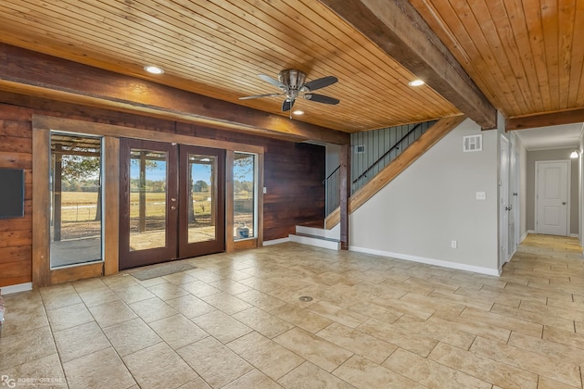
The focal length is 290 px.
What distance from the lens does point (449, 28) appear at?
2.27 metres

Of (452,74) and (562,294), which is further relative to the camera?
(562,294)

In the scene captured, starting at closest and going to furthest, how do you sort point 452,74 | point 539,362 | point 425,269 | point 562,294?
point 539,362, point 452,74, point 562,294, point 425,269

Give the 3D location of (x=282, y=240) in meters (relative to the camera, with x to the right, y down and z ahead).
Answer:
(-0.25, 1.16, 7.25)

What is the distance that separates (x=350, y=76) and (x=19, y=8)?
9.29 feet

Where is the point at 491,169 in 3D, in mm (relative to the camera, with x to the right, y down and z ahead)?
(3201, -394, 4597)

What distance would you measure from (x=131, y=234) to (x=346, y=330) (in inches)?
156

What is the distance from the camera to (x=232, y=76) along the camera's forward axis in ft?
10.6

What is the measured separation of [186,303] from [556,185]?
32.9ft

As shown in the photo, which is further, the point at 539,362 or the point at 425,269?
the point at 425,269

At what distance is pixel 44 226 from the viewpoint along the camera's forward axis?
3995 mm

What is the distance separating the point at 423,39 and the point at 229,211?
16.0 ft

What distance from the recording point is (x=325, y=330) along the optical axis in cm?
280

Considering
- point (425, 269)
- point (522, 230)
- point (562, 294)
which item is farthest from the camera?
point (522, 230)

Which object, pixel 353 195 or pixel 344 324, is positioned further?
pixel 353 195

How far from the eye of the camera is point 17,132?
3815 millimetres

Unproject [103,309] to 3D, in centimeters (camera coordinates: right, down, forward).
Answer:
(-214, 131, 326)

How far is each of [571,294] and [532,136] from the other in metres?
4.31

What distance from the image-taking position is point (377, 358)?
2332 millimetres

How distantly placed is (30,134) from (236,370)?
4.18 metres

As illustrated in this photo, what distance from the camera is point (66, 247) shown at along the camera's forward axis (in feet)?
14.9

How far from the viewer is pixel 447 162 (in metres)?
5.05

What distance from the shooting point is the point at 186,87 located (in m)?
3.58
